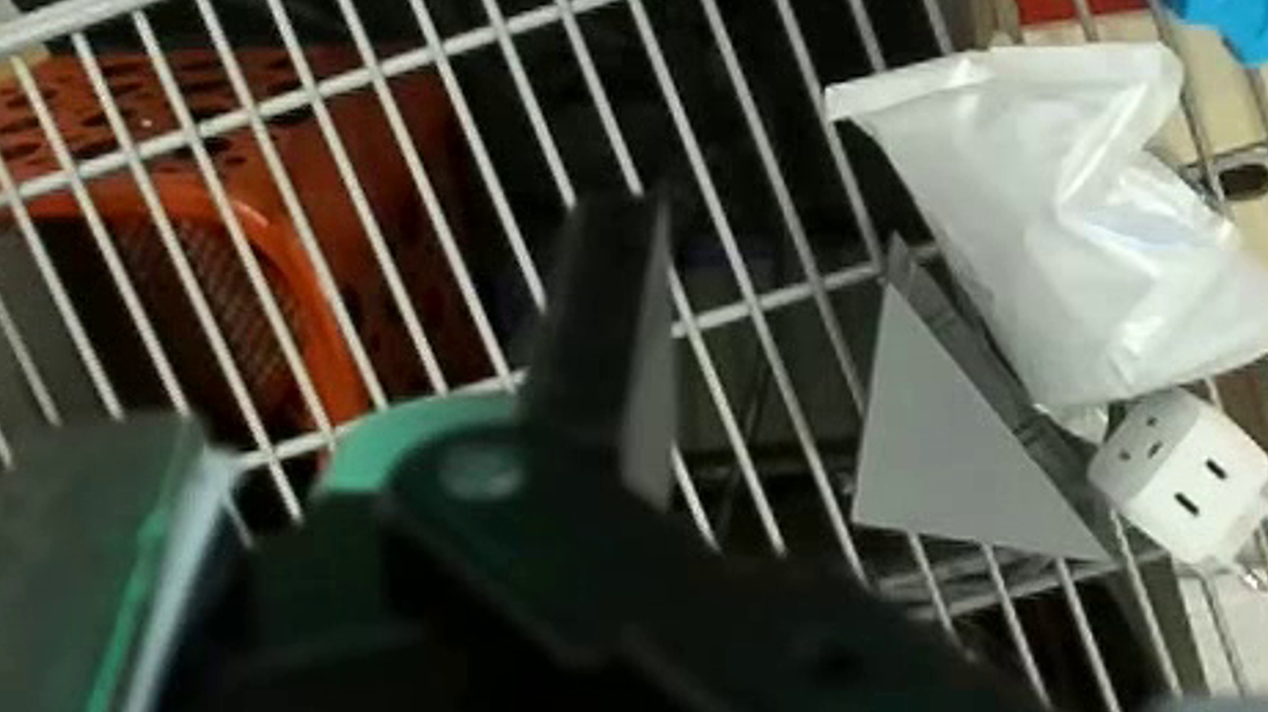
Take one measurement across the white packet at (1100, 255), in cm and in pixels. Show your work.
Real size ~ 11.3 cm
Opposite edges: (982, 51), (1175, 384)
Size in the image = sqrt((1175 - 982)**2 + (384 - 51)**2) = 385 px
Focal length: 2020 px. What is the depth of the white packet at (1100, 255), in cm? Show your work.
Depth = focal length * real size / size in the image = 2020 * 11.3 / 385 = 59.3 cm
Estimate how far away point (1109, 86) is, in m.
0.550
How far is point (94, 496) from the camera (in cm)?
11.2
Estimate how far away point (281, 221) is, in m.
0.786
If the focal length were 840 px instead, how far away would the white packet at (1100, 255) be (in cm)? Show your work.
Depth = focal length * real size / size in the image = 840 * 11.3 / 385 = 24.7 cm
